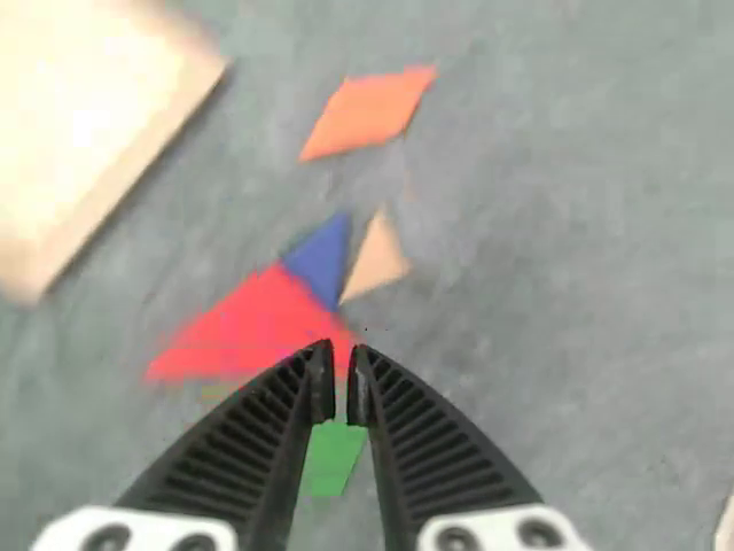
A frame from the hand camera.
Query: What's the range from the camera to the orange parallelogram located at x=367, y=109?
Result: The camera is 0.230 meters from the orange parallelogram located at x=367, y=109.
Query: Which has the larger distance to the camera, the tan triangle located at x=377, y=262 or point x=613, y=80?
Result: Point x=613, y=80 is deeper.
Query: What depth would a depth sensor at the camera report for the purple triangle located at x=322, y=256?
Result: Estimated at 0.227 meters.
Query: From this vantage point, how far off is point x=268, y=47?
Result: The depth is 0.223 meters.
